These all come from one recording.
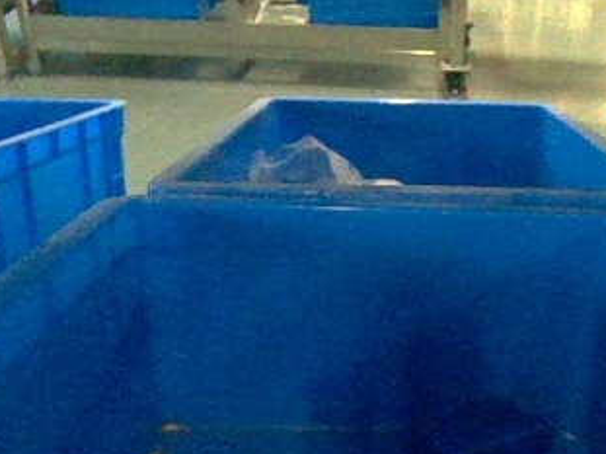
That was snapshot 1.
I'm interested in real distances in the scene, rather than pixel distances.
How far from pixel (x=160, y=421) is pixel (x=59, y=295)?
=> 163 millimetres
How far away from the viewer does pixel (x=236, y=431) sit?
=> 517 millimetres
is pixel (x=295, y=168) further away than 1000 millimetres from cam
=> no
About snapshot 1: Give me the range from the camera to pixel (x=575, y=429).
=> 480 millimetres
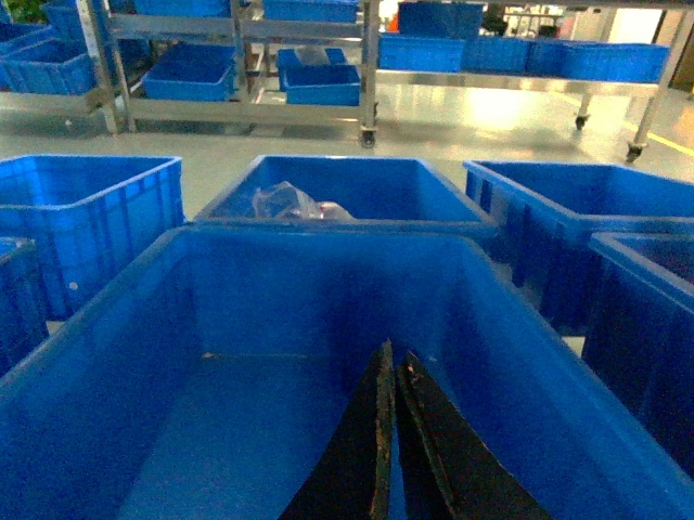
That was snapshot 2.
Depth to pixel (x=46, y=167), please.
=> 887 millimetres
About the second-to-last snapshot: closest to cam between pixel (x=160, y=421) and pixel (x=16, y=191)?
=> pixel (x=160, y=421)
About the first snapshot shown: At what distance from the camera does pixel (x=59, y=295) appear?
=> 394 millimetres
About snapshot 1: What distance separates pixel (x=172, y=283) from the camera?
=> 504 millimetres
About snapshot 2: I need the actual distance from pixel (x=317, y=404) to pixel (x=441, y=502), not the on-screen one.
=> 402 millimetres
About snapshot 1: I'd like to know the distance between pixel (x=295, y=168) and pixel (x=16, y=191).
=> 234 millimetres
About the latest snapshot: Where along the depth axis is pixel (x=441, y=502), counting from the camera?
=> 62 millimetres
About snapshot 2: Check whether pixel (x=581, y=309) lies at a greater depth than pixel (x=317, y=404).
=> yes
